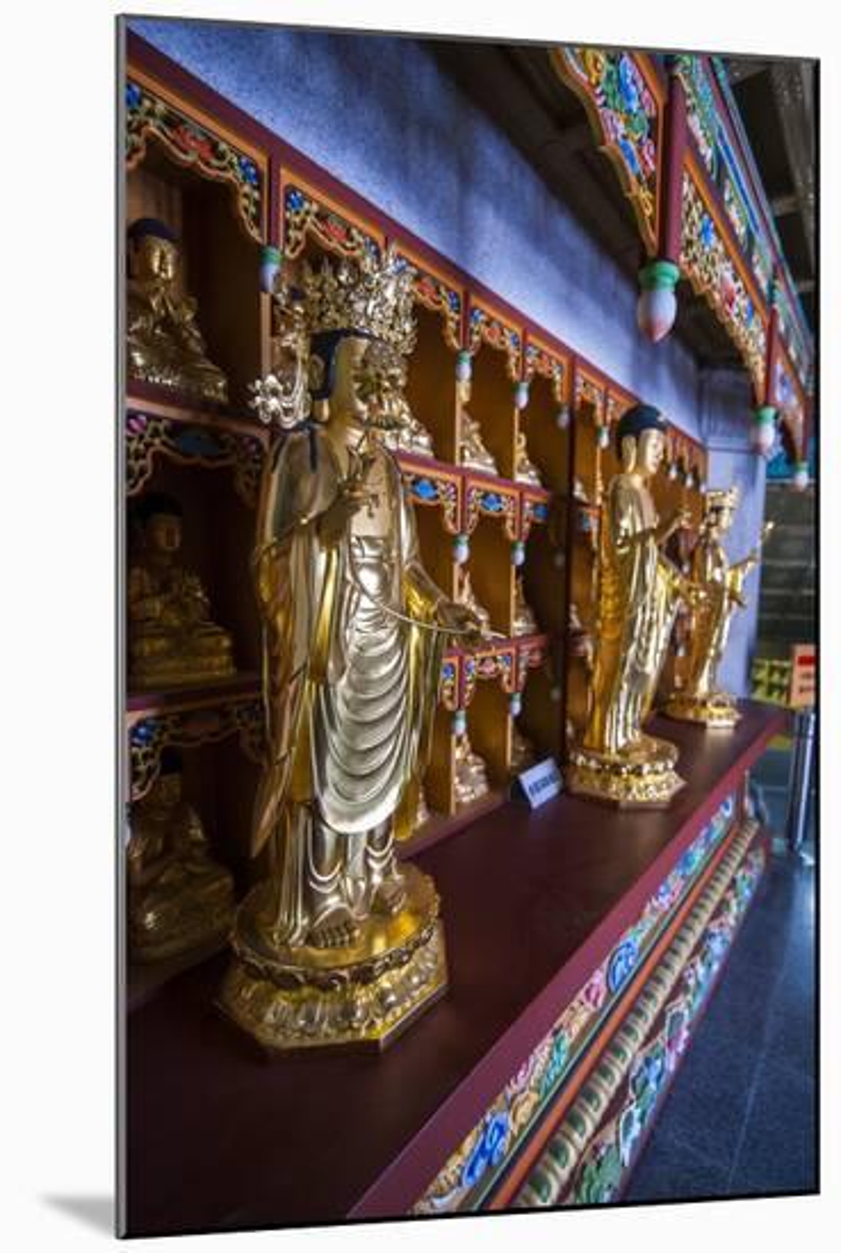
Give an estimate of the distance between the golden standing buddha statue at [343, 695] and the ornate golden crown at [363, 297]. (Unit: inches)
21.8
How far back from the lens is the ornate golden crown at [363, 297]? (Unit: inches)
39.4
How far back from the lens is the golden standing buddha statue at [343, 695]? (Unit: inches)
39.6
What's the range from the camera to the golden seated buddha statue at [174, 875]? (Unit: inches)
45.9
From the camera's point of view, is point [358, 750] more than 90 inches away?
No
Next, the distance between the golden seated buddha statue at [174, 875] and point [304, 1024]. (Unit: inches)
13.2
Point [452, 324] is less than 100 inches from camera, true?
Yes
